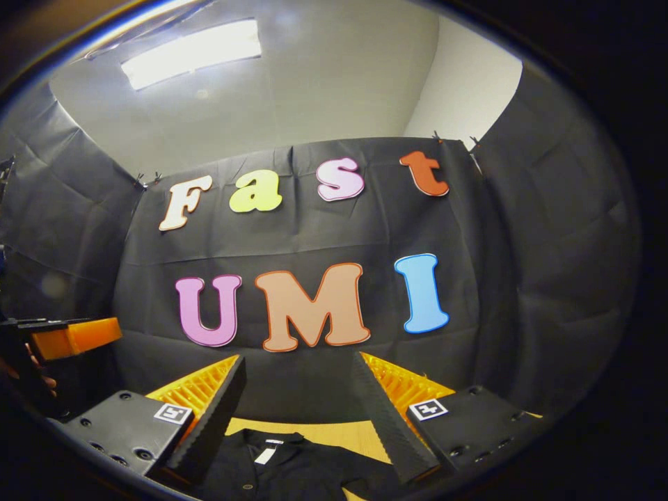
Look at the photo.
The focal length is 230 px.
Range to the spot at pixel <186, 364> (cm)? approx. 62.4 centimetres
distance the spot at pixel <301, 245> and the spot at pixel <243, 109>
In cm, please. approx. 183.0 centimetres
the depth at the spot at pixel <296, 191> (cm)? approx. 91.1 centimetres
